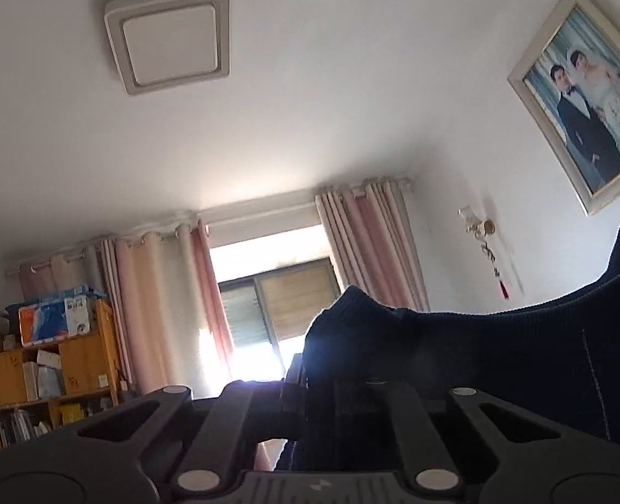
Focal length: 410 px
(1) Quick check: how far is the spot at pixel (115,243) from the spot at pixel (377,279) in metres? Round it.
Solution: 1.9
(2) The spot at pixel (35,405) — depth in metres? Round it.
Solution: 1.9
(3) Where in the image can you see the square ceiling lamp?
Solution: (169,34)
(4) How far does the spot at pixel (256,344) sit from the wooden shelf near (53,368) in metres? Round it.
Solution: 1.7
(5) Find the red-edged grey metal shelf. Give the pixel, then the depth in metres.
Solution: Red-edged grey metal shelf not visible.
